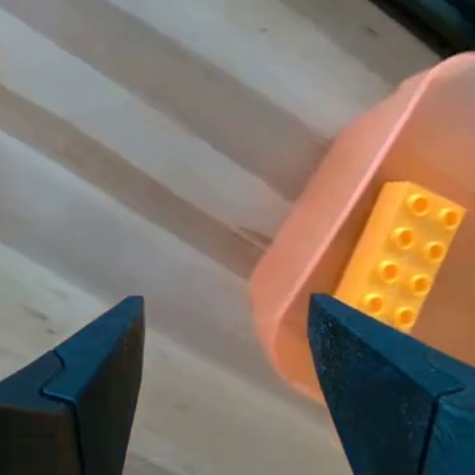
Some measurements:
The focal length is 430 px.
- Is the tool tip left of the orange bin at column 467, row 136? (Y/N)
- Y
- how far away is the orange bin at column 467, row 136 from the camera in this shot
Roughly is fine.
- 18cm
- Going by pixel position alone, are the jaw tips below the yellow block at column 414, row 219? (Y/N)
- Y
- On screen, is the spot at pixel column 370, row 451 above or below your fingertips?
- below
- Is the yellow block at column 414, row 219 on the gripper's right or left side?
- right
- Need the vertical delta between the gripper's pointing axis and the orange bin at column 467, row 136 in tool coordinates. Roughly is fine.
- 3cm up
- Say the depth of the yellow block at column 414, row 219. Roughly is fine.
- 19cm
